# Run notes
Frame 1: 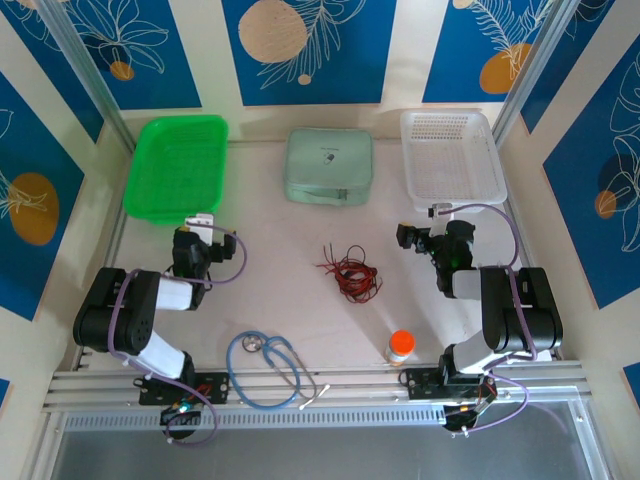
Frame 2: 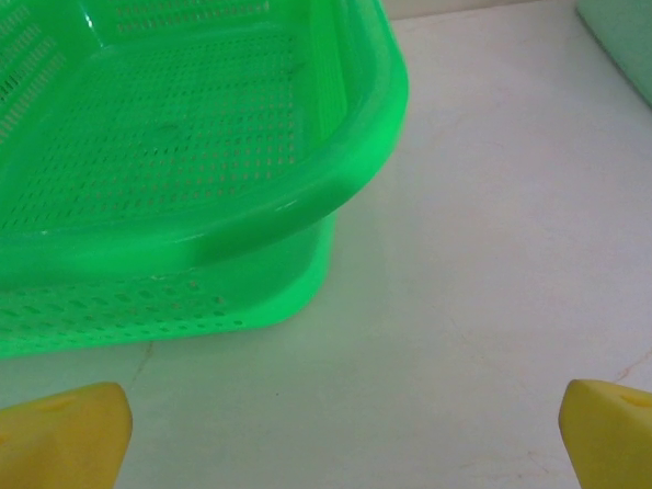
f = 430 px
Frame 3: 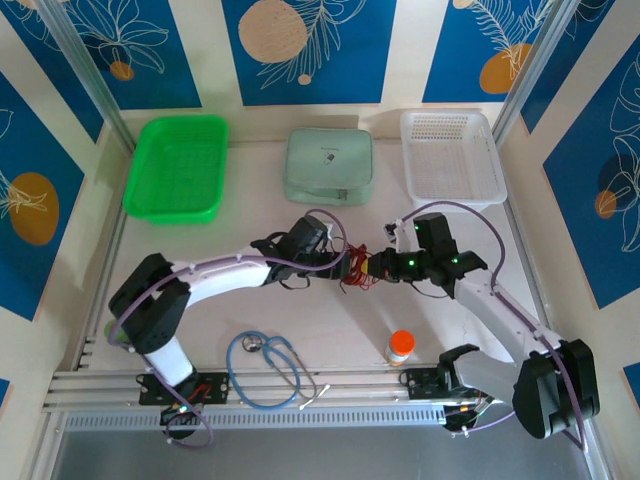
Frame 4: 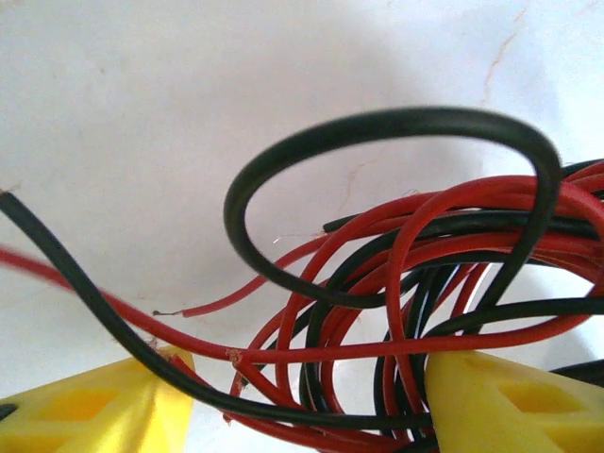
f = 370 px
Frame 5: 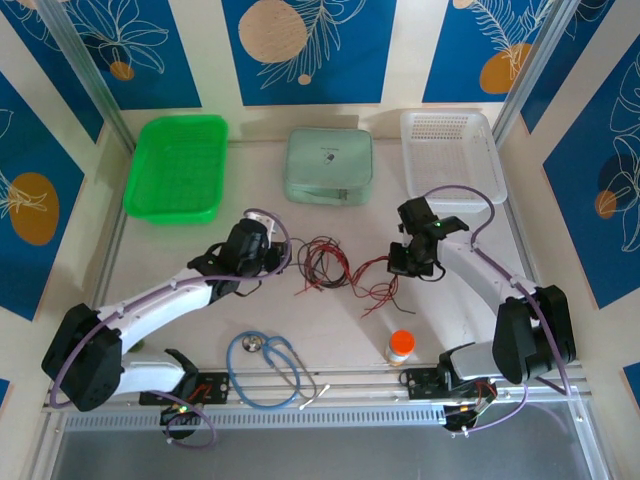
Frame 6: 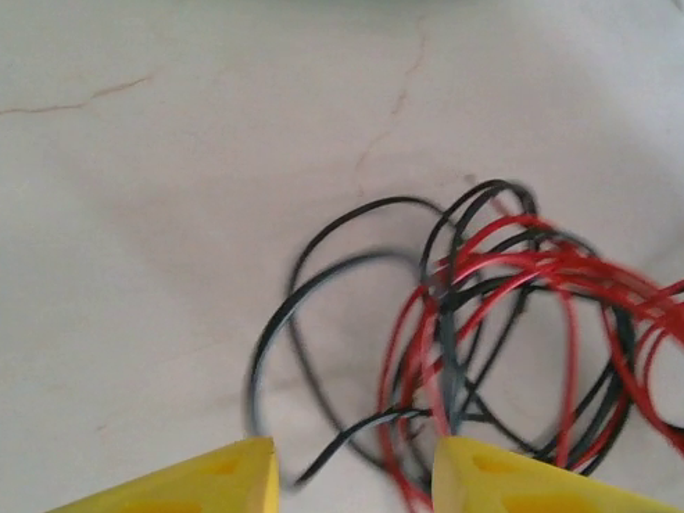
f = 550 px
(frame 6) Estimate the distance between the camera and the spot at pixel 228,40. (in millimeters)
Roughly 261 millimetres from the viewpoint.
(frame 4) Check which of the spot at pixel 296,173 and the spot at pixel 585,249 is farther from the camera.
The spot at pixel 296,173 lies farther out.
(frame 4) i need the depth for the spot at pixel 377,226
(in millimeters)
Estimated at 89 millimetres.
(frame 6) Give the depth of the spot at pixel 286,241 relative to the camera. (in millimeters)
It's 234 millimetres away.
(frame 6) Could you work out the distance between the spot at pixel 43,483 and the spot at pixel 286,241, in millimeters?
I get 124 millimetres.
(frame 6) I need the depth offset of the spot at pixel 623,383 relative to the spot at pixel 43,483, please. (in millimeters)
About 61 millimetres further away.
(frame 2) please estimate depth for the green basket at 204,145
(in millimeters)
Close to 269 millimetres.
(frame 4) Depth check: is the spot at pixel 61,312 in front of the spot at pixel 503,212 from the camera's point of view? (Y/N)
N.
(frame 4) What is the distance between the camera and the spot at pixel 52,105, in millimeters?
The depth is 143 millimetres.
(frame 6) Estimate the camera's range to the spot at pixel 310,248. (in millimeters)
Roughly 235 millimetres.
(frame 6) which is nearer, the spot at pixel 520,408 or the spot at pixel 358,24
The spot at pixel 520,408, it seems.
